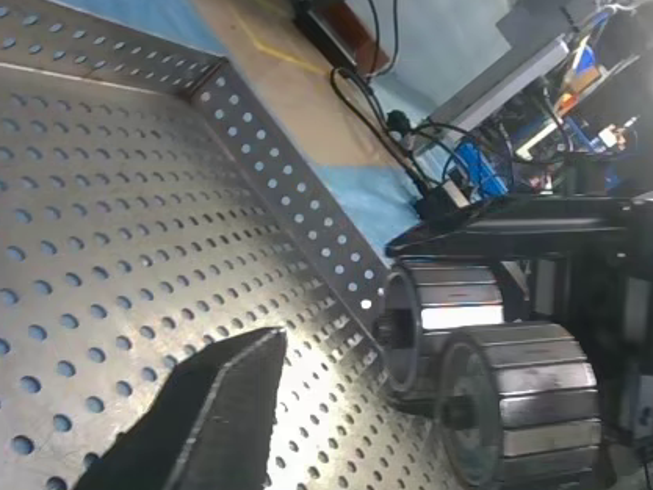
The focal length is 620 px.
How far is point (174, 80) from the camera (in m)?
0.373
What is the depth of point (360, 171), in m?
0.674
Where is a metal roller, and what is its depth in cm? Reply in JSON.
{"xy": [517, 404], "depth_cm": 11.6}
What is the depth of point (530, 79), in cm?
91.1
